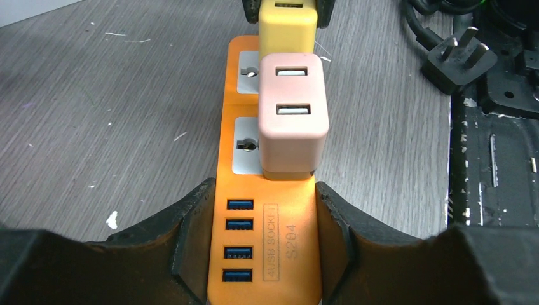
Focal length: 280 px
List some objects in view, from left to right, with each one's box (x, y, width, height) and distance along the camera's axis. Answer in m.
1. pink USB charger: [259, 53, 70, 127], 0.097 m
2. yellow USB charger: [259, 0, 59, 59], 0.117 m

